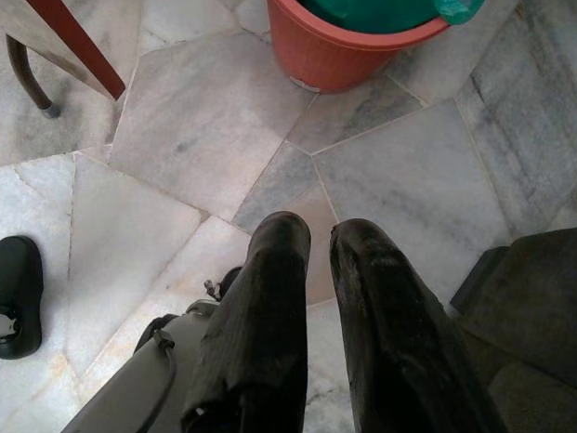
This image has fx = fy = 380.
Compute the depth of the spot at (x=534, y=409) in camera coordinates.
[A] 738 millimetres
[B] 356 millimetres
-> [B]
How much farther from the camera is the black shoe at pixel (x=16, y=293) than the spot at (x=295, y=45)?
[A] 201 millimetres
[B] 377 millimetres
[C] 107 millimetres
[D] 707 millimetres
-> [C]
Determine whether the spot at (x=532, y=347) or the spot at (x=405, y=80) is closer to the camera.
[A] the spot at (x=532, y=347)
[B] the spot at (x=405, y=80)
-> [A]
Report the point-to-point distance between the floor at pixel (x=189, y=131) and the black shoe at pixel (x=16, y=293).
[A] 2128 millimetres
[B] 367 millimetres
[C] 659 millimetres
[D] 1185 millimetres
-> [B]
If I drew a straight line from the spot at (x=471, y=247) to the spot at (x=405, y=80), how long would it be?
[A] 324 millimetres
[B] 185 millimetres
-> [A]
